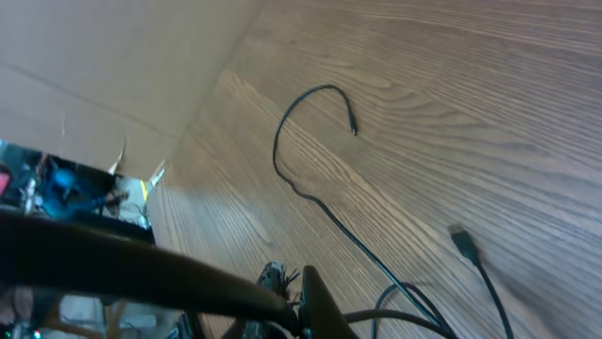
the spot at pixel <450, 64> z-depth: 36.0 centimeters
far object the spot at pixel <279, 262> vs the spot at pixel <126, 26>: the spot at pixel <126, 26>
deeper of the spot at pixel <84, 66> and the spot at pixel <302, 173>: the spot at pixel <84, 66>
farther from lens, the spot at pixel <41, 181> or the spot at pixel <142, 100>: the spot at pixel <41, 181>
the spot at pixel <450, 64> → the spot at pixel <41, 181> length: 389.5 centimeters
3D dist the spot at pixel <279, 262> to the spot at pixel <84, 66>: 57.5 centimeters
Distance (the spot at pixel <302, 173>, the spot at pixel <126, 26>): 50.1 centimeters
